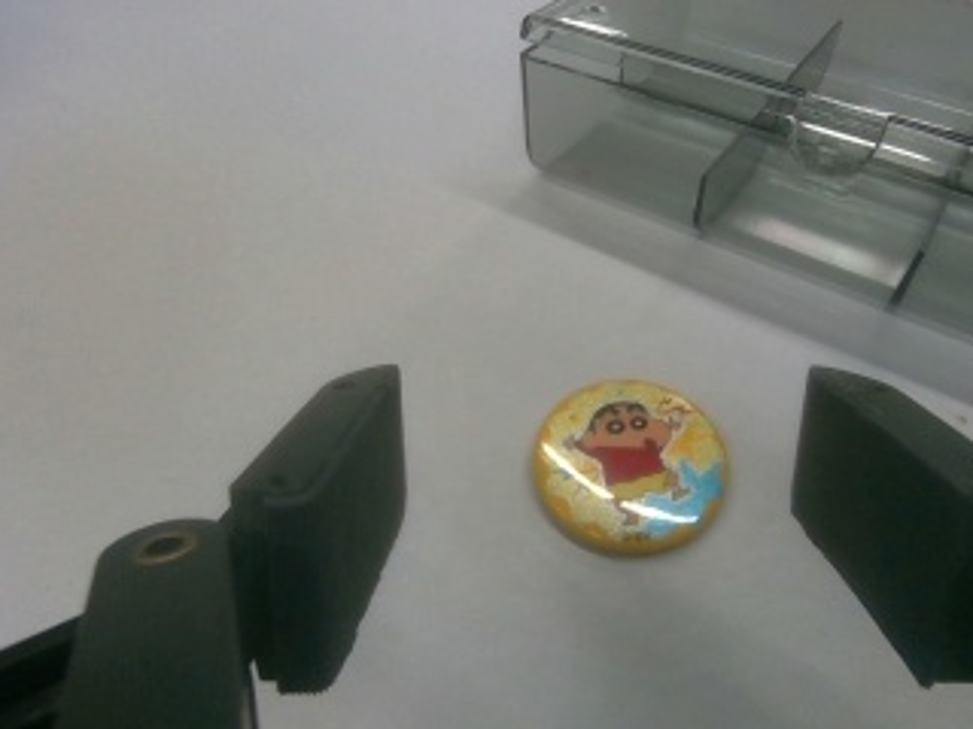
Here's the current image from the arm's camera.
I need the width of the round badge at (630, 460). (in centimeters) -> 4.3 centimetres
